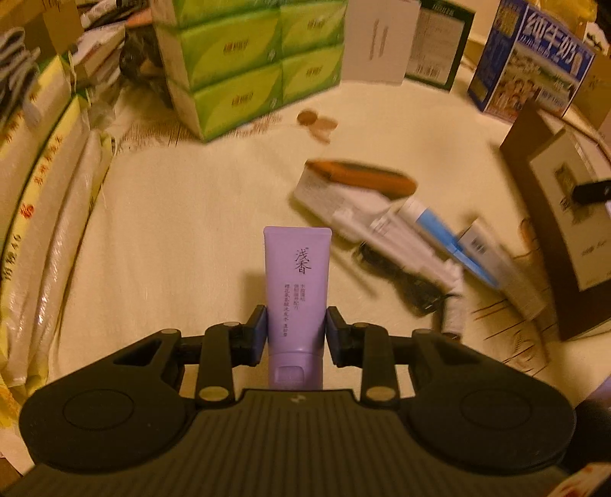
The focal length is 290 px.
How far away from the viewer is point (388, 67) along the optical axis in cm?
43.9

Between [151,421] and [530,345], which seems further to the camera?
[530,345]

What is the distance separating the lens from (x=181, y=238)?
28.2 cm

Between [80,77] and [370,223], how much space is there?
51.1cm

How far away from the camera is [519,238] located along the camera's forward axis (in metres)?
0.30

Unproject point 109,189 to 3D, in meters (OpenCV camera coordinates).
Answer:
(-0.253, -0.073, 0.319)

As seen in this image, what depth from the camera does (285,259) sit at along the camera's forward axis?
0.16 meters

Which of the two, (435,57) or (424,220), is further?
(435,57)

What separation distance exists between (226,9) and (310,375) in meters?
0.35

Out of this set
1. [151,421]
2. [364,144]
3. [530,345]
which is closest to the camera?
[151,421]

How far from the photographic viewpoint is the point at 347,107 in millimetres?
414

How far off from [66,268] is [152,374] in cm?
28.7

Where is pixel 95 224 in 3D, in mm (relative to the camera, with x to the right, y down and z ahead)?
(-251, -23, 290)

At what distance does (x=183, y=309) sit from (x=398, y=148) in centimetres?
33.7

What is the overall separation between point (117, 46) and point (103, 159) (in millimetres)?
303

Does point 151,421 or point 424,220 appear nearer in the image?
point 151,421

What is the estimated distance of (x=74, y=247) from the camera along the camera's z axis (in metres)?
0.26

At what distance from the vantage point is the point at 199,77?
0.28 meters

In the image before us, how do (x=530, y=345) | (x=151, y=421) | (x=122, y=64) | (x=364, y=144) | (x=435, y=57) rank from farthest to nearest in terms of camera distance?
(x=435, y=57) > (x=122, y=64) > (x=364, y=144) > (x=530, y=345) > (x=151, y=421)

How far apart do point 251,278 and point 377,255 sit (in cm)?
11.9

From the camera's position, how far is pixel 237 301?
250mm

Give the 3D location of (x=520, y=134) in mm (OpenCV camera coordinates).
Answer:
(357, -174, 327)

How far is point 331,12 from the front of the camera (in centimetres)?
31.4
